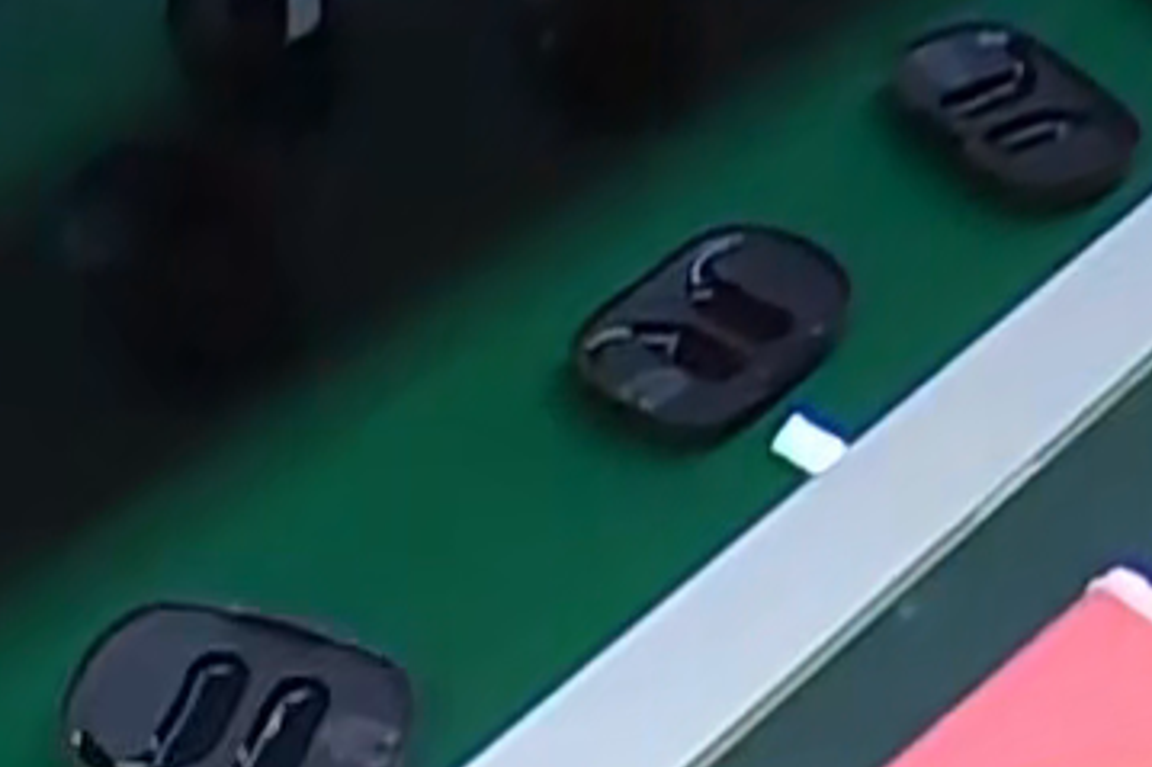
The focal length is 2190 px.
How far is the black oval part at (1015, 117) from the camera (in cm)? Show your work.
Opposite edges: (914, 40), (1111, 191)
Actual size ~ 8.2 cm
Apparent size = sqrt((1111 - 914)**2 + (191 - 40)**2) = 248 px
Distance = focal length * actual size / apparent size = 2190 * 8.2 / 248 = 72.4 cm
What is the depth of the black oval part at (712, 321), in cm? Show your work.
Opposite edges: (610, 412), (828, 251)
Actual size ~ 8.0 cm
Apparent size = sqrt((828 - 610)**2 + (412 - 251)**2) = 271 px
Distance = focal length * actual size / apparent size = 2190 * 8.0 / 271 = 64.6 cm
